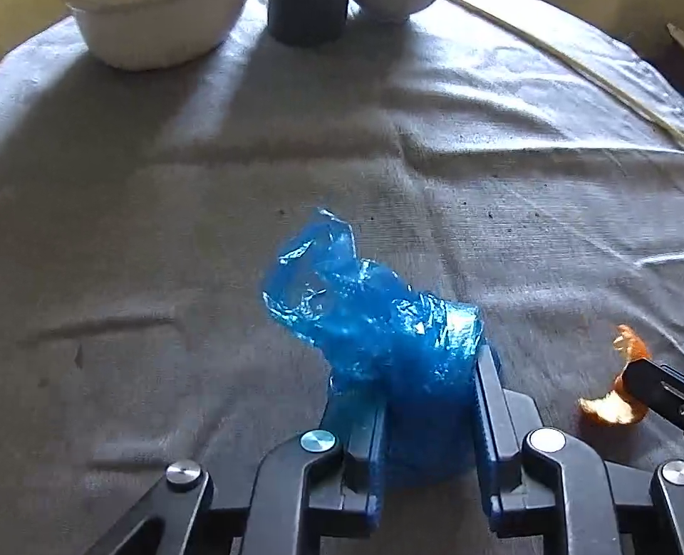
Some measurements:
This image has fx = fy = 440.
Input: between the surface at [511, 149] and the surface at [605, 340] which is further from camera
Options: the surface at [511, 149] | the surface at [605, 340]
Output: the surface at [511, 149]
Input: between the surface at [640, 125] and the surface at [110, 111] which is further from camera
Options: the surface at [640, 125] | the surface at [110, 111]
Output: the surface at [640, 125]
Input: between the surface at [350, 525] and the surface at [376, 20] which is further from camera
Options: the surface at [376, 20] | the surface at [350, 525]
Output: the surface at [376, 20]
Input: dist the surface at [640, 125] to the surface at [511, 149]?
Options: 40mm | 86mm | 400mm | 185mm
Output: 185mm
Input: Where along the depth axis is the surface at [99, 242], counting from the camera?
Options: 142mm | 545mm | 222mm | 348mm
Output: 222mm
